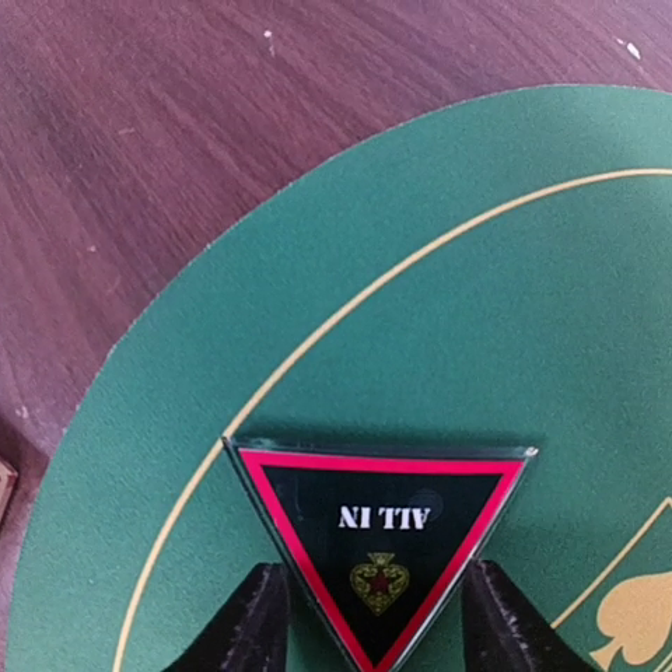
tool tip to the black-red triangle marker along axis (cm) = 0.6
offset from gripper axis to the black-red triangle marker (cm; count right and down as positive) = [0.1, -1.3]
